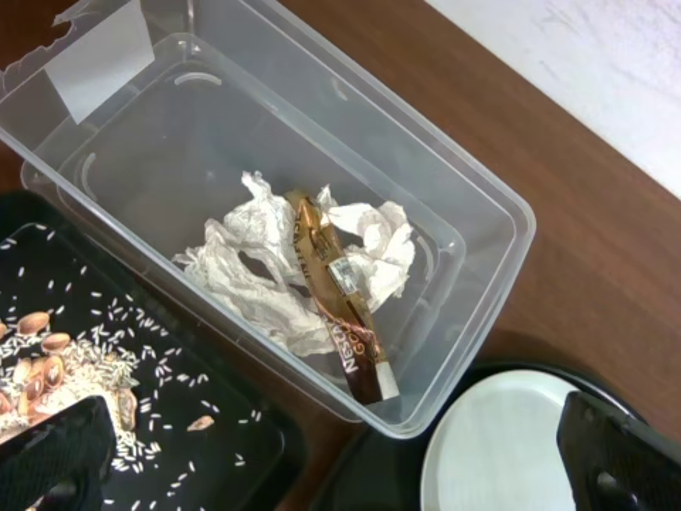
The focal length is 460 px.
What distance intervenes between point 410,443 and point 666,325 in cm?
29.8

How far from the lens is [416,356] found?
35.7cm

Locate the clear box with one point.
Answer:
(170, 85)

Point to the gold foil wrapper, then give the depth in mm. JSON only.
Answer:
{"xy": [342, 301], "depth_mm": 336}

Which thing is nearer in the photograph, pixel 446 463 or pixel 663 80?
pixel 446 463

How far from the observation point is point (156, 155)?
36.9cm

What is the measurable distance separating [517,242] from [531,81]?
0.890 ft

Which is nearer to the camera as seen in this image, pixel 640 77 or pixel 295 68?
pixel 295 68

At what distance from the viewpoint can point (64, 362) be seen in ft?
1.018

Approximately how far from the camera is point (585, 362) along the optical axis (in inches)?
16.59

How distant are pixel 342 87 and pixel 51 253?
0.244 meters

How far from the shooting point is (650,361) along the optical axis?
439mm

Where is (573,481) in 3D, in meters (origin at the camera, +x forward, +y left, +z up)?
(0.090, -0.046, -0.045)

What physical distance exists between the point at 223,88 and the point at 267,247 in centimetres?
15.2

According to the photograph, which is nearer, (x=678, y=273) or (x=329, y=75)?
(x=329, y=75)

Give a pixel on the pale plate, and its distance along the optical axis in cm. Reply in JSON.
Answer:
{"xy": [510, 453], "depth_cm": 37.4}

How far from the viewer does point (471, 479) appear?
36.0 centimetres

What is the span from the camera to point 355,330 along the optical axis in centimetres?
32.6

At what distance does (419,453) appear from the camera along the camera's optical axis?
357 mm

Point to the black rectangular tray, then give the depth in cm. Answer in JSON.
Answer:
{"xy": [214, 416], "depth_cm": 32.8}

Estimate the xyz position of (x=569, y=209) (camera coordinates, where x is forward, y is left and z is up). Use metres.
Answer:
(0.466, -0.233, 0.047)
